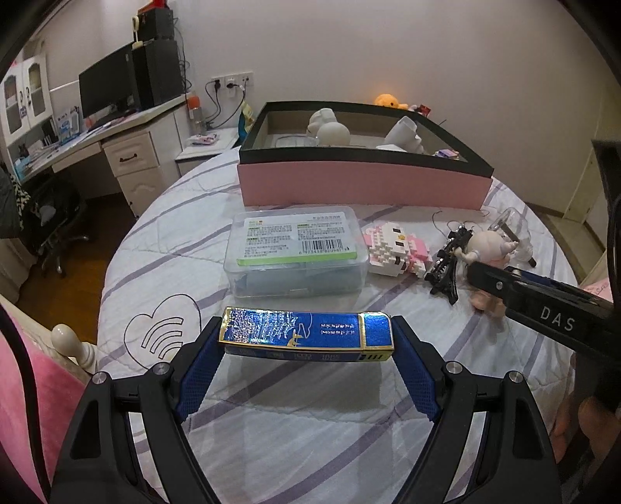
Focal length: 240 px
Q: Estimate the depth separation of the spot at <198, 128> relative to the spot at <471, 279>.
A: 97.2 cm
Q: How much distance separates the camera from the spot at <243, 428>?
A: 9.3 cm
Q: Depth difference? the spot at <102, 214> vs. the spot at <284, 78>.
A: 39.5 cm
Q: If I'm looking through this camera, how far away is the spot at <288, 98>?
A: 111.2 cm
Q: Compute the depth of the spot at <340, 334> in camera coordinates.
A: 9.7 cm
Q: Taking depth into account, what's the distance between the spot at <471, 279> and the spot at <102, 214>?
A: 221.8 cm
